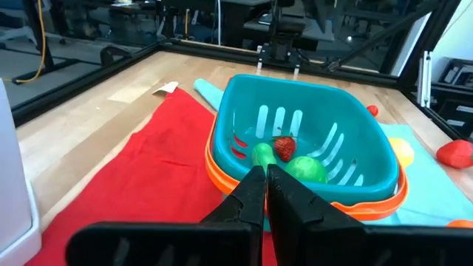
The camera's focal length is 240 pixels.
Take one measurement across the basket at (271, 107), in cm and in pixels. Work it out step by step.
Physical span ~ 15.6 cm
Edges: (216, 118), (395, 159)
Span in pixels = sqrt((395 - 216)**2 + (159 - 118)**2) = 184 px
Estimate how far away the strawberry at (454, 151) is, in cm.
36.4
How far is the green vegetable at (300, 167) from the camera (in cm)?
25.3
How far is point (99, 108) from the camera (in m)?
0.391
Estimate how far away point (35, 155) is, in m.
0.281
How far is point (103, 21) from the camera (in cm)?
341.0
